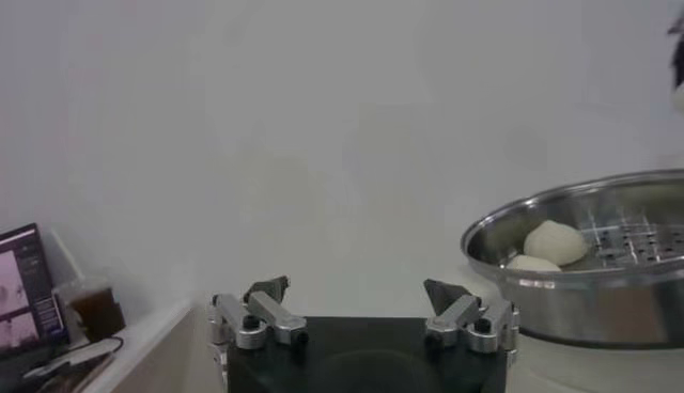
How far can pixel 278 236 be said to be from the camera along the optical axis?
698 millimetres

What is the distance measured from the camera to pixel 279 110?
66.3 centimetres

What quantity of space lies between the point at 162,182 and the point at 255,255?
0.23 meters

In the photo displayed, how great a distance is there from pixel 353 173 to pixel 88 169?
1.721 ft

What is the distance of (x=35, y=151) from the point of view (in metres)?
0.69

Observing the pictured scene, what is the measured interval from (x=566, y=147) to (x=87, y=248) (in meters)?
0.96

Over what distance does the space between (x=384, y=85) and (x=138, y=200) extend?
0.53 m

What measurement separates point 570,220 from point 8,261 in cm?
102.7

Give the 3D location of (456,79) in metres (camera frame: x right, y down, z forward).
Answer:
(0.207, -0.216, 0.641)

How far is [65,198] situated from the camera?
0.70 metres

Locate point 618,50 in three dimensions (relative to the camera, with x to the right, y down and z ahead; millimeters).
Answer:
(489, -262, 620)

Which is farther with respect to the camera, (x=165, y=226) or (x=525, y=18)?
(x=165, y=226)

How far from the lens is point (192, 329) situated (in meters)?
0.74

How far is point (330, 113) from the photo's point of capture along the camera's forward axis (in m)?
0.66

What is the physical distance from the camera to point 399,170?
67.0 cm

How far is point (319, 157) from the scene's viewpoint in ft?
2.21

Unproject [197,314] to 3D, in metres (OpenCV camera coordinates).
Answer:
(-0.305, 0.243, 0.729)

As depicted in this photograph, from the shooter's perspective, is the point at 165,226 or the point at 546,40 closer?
the point at 546,40

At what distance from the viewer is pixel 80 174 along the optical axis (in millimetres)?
691

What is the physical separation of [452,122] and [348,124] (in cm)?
19.3
